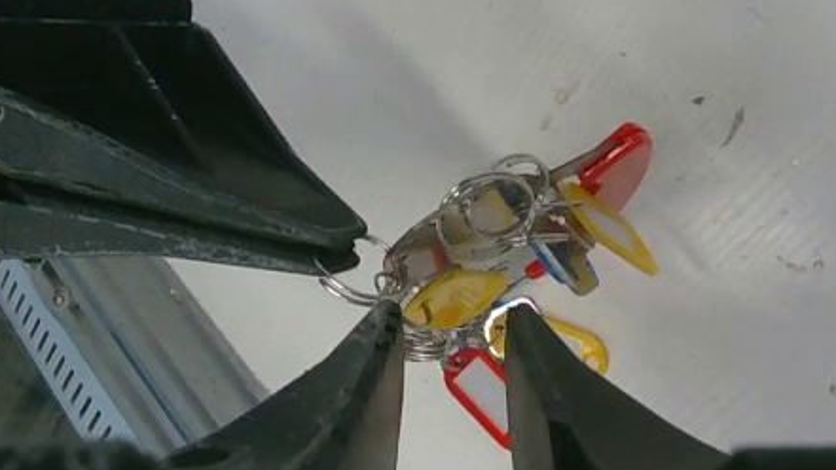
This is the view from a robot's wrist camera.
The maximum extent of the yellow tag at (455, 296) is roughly 0.023 m.
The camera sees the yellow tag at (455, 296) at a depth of 0.180 m.
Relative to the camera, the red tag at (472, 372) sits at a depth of 0.313 m.
